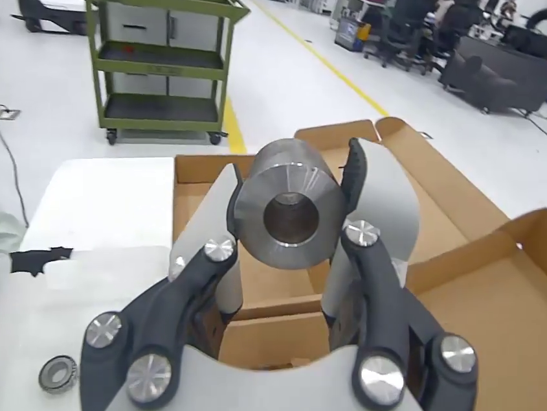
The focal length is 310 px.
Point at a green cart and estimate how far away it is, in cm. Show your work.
Position in the image: (160, 70)
Opposite edges: (90, 58), (228, 78)
Apparent size = √((228 - 90)² + (78 - 58)²) = 139 px
Real size ≈ 64.0 cm
Distance = focal length × real size / apparent size = 310 × 64.0 / 139 = 142.7 cm
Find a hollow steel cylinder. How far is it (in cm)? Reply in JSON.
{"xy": [289, 215], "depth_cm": 11.1}
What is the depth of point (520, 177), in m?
2.155
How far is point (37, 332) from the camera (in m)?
0.359
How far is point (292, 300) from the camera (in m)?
0.373
